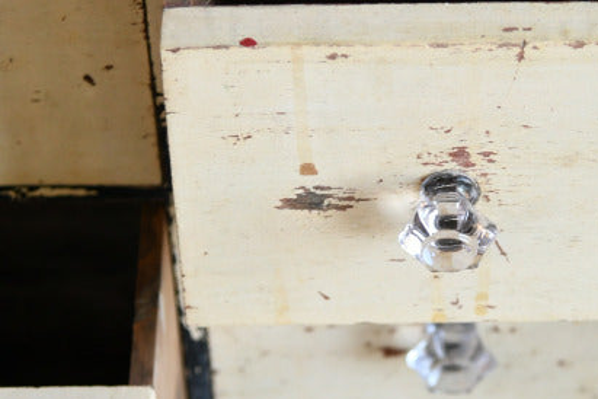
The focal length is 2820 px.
### how far away is the faceted glass knob located at (448, 223) from the camera in this shot
Answer in inches. Tell me briefly.
Somewhere near 41.2 inches.

### From where the camera is, is the surface at (370, 165) the more distant one compared to the surface at (109, 275)?
No

### What distance is there between the faceted glass knob located at (448, 223) and the surface at (182, 88), in inches? Tell me briefly.
Straight line: 4.3 inches.

### Is it the surface at (182, 88) or the surface at (26, 319) that's farther from the camera? Tell me briefly.
I'd go with the surface at (26, 319).

### How far is the surface at (26, 319) located from the surface at (109, 275), in inches? Tell me briefly.
Just about 1.8 inches.

